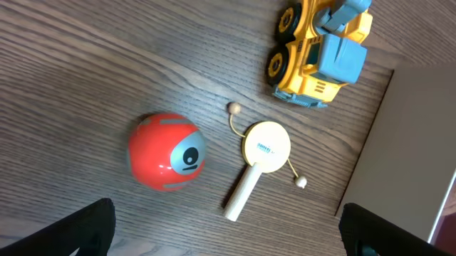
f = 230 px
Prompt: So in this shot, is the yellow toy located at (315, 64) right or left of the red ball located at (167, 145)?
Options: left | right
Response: right

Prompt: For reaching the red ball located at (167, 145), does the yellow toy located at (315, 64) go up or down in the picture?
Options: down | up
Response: down

